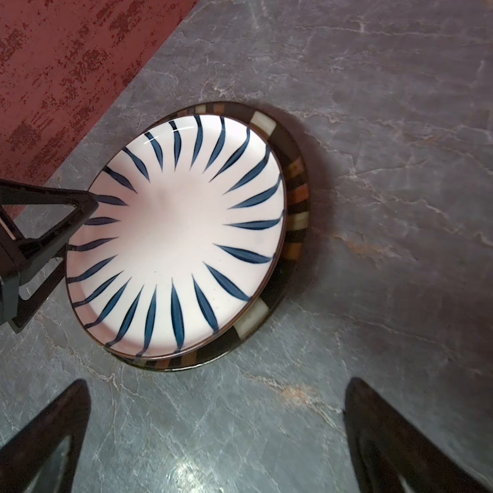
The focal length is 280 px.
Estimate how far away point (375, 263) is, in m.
0.182
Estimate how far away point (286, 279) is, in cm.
17.7
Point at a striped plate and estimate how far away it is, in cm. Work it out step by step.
Pixel: (174, 252)
Edge pixels: (134, 358), (224, 115)
Apparent size = √((224 − 134)² + (358 − 115)²) = 259 px
Actual size ≈ 19.9 cm
Distance from the camera = focal length × actual size ÷ apparent size = 280 × 19.9 ÷ 259 = 21.5 cm
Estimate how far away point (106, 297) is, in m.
0.231
